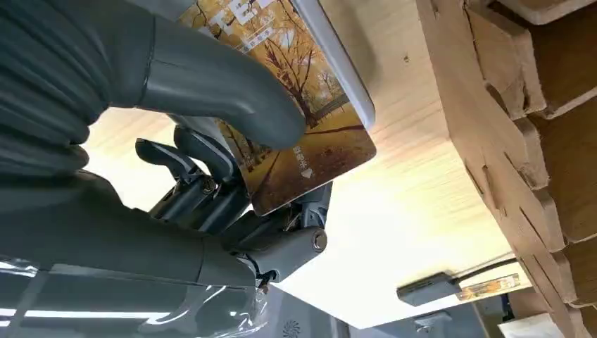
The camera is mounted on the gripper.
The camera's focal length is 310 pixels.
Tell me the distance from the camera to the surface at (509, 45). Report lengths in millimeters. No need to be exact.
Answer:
82 mm
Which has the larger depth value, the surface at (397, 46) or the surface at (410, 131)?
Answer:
the surface at (410, 131)
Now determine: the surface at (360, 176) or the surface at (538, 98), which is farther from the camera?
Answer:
the surface at (360, 176)
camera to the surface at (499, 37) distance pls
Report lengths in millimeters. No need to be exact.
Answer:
85 mm
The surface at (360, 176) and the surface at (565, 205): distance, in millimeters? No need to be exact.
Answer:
158 mm
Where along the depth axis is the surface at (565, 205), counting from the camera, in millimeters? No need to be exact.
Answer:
115 mm
